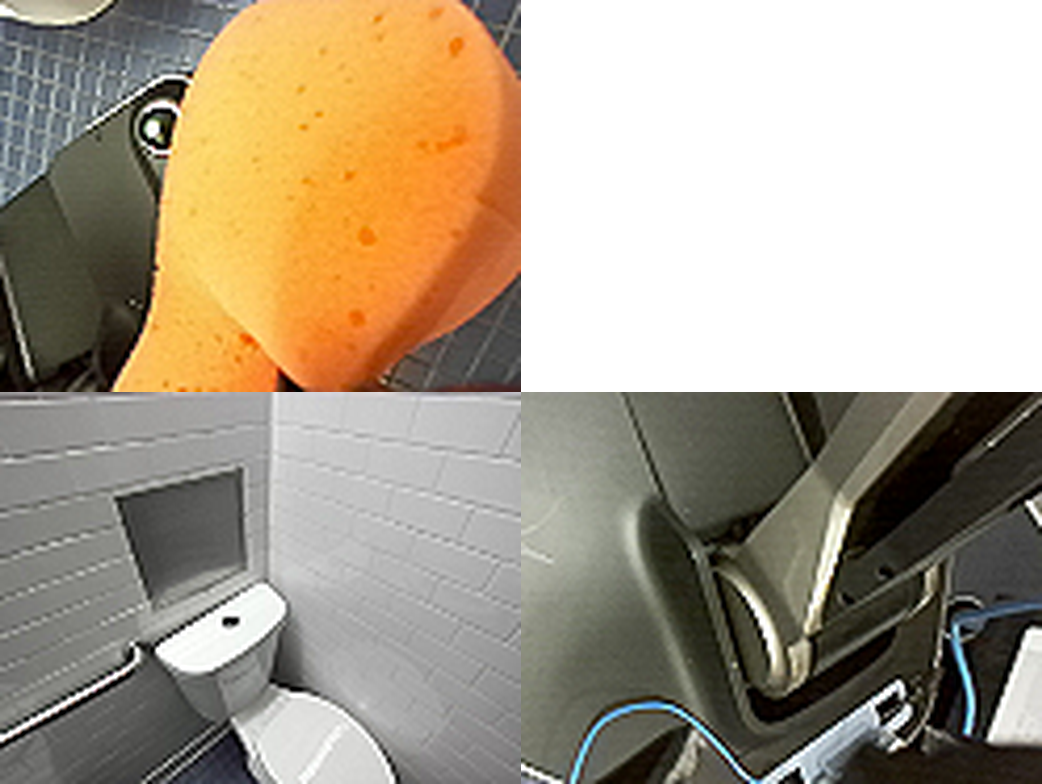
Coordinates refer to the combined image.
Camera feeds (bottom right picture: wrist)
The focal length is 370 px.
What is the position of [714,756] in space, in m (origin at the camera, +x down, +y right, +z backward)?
(0.148, -0.058, -0.319)

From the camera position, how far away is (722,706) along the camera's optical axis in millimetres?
308

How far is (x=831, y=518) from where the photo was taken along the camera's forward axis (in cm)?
20.5

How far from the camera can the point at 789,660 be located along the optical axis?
0.258m

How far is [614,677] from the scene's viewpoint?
27.2 centimetres

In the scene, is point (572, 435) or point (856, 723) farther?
point (856, 723)

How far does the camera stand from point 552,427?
246 millimetres

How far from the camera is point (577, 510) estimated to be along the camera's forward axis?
0.843 ft

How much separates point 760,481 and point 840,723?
26.5cm

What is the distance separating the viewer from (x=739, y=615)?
27.3 cm

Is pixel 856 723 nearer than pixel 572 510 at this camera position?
No

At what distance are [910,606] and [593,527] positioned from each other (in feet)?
0.869

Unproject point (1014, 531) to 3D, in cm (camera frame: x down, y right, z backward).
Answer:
(-18.1, 74.9, -129.9)

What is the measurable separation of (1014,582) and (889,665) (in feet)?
3.618

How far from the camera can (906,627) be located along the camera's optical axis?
1.505ft

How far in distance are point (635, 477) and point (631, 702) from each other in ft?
0.572

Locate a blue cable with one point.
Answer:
[639, 706]

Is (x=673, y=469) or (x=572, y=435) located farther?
(x=673, y=469)
